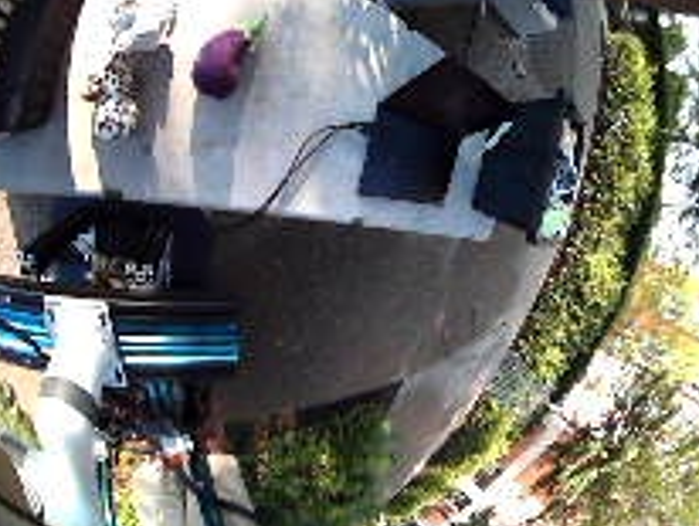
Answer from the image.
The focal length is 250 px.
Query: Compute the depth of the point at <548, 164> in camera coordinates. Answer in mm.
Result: approximately 593 millimeters
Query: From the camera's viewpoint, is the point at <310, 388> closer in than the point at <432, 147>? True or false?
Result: false
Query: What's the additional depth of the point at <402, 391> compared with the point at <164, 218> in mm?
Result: approximately 1788 millimeters
